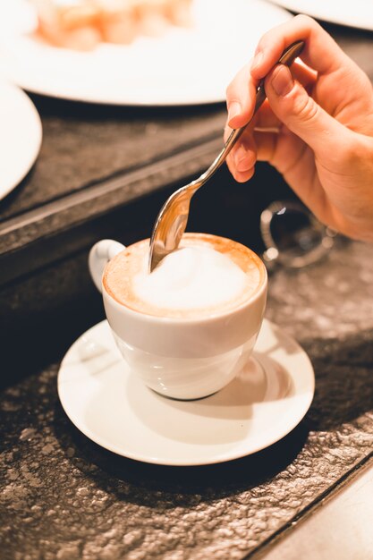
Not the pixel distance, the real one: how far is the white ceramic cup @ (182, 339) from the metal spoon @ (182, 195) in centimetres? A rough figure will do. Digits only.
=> 10
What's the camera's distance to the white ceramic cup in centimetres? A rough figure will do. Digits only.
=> 53
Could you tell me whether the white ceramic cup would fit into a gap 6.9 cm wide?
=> no
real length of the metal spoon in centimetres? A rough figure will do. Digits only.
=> 16
